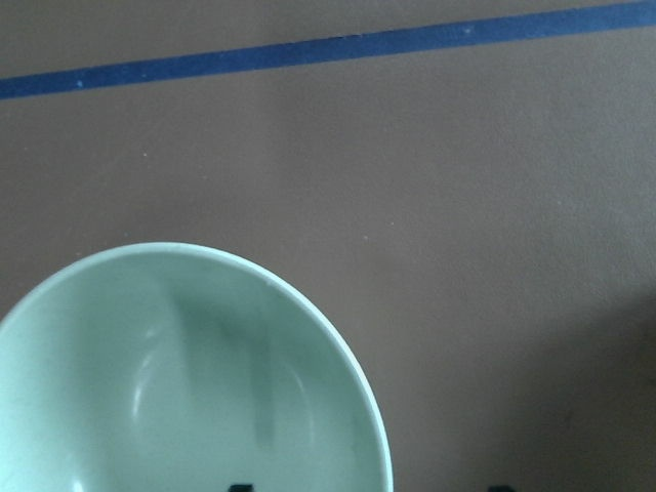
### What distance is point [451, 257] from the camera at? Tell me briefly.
About 183 millimeters.

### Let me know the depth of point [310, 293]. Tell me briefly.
Close to 190 millimeters.

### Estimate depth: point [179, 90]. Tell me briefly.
205 millimeters, roughly.

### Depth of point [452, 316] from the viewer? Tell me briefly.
Somewhere near 181 millimeters.

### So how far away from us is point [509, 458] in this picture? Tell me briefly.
174 millimeters, roughly.

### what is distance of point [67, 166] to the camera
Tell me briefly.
About 210 millimeters.

